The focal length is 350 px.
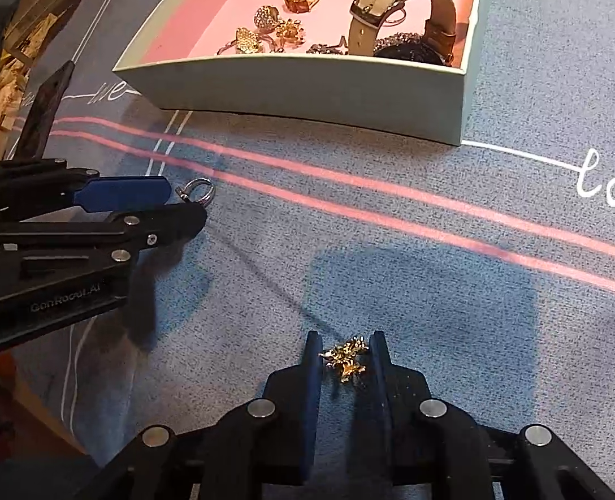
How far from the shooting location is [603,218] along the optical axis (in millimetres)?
105

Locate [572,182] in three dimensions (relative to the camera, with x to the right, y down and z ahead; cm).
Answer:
(11.0, -2.9, 11.3)

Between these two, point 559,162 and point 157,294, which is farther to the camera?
point 157,294

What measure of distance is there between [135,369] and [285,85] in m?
0.161

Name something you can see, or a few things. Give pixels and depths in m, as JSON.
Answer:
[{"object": "small gold brooch", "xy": [346, 359], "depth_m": 0.130}]

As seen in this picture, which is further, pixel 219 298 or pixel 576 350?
pixel 219 298

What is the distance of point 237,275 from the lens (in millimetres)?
159

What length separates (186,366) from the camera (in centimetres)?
15.5

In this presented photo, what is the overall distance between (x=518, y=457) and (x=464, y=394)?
0.056m

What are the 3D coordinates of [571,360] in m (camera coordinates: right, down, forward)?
(0.101, 0.043, 0.101)

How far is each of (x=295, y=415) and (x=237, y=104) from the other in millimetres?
156

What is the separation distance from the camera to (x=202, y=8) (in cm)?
20.7

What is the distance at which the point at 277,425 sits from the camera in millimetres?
76

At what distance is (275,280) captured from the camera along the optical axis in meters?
0.152

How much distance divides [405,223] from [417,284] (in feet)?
0.084

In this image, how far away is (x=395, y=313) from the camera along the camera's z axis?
13.0 centimetres

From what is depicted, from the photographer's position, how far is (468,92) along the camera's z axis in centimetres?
11.3

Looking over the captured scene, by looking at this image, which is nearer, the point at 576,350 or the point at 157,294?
the point at 576,350
